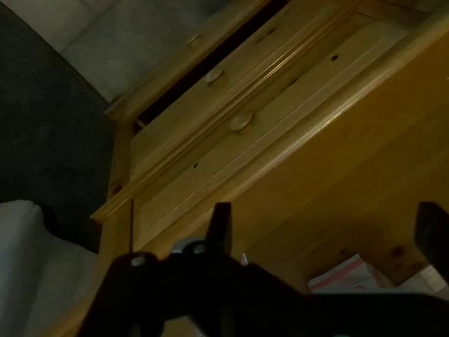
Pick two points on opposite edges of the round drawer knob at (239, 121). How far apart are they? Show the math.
Real size ≈ 4.2 cm
Edge pixels: (231, 130), (249, 112)
Apparent size = √((249 - 231)² + (130 - 112)²) = 25 px
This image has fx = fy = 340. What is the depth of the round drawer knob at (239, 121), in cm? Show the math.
Depth = focal length · real size / apparent size = 340 · 4.2 / 25 = 57.1 cm
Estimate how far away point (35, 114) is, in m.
1.096
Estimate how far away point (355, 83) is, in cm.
40.3
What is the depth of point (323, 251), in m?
0.508
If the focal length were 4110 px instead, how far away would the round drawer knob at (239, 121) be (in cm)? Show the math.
Depth = focal length · real size / apparent size = 4110 · 4.2 / 25 = 690.5 cm
